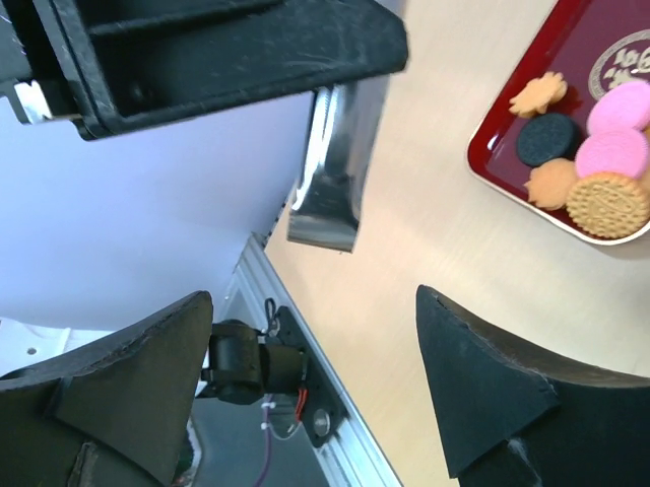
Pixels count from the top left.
### To tow the orange flower cookie at (x=551, y=182) further from the centre of the photo, which side of it should the rope be tied to, left or right?
Right.

### If this photo were printed as a transparency, would the orange flower cookie at (x=551, y=182) appear on the right or left when viewed face-down?
Left.

### To hide the pink cookie at (x=620, y=151), which half of the photo should you cover, the left or right?
Right.

